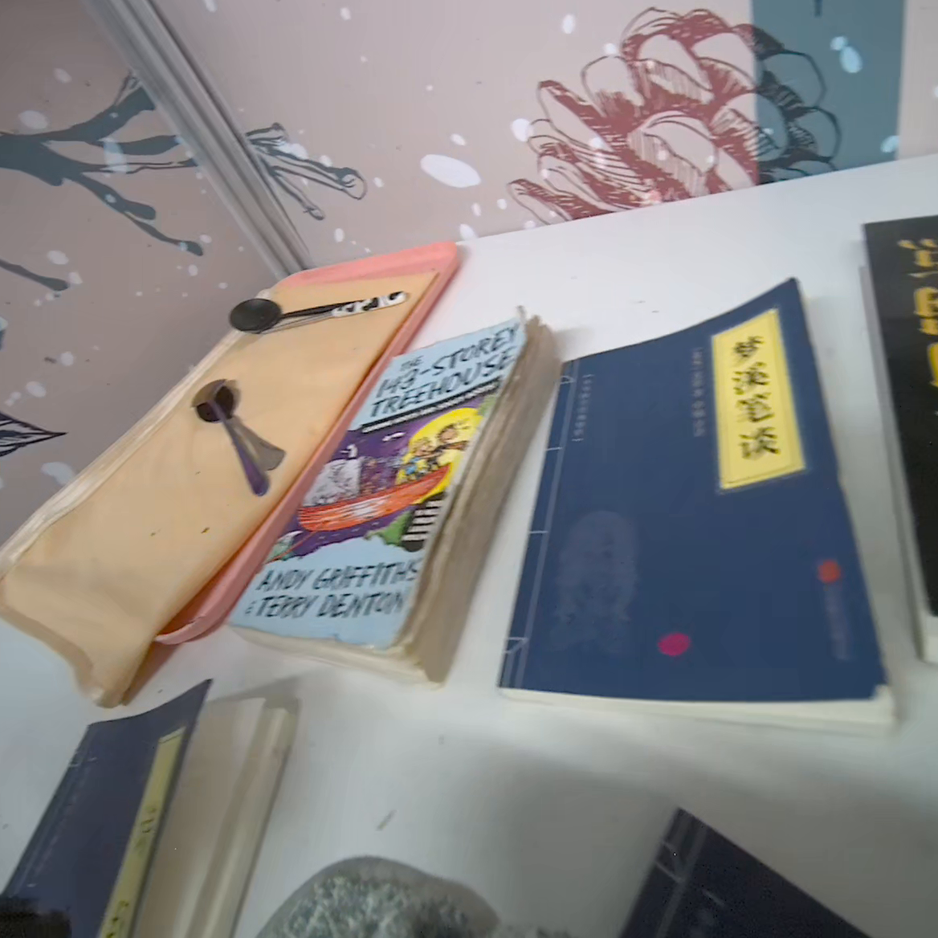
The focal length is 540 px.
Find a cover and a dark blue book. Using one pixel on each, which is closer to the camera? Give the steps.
Cover: at (336, 581), depth ≈ 24.0 cm
Dark blue book: at (695, 598), depth ≈ 18.5 cm
Comparison: 18.5 < 24.0
Closer: dark blue book
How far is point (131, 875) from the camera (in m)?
0.19
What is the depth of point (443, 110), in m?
0.48
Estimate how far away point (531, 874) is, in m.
0.17
